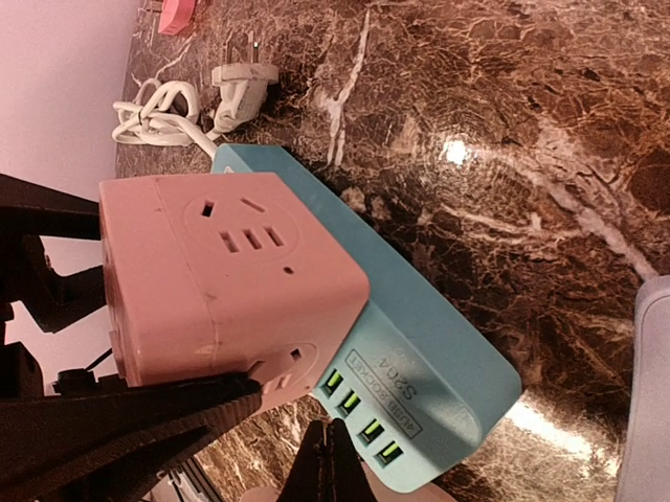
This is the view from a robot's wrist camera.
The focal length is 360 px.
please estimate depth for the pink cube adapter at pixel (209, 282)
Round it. 0.07 meters
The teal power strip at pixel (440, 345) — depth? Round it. 0.09 meters
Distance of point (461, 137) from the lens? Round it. 0.11 meters
